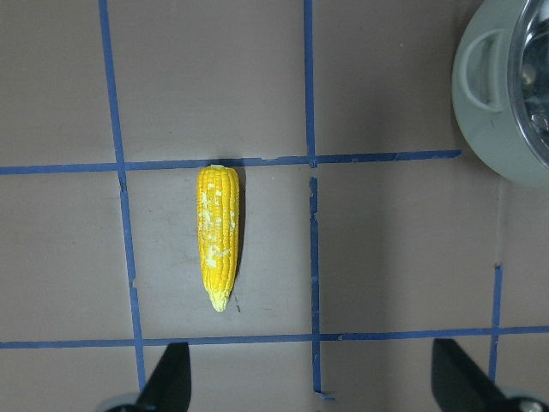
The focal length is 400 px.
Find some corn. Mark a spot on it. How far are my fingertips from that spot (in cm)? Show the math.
Where the fingertips would meet: pixel (307, 350), depth ≈ 16.0 cm
Corn: pixel (218, 180), depth ≈ 45.1 cm
Forward = object depth - fingertip depth = 45.1 - 16.0 = 29.1 cm
Right of the fingertips ≈ -7.9 cm
Down from the fingertips ≈ -8.8 cm
Distance = sqrt(forward^2 + right^2 + down^2) = sqrt(29.1^2 + (-7.9)^2 + (-8.8)^2) = 31.4 cm
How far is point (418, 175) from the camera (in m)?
0.494
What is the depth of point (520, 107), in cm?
35.3
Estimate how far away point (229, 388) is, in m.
0.550
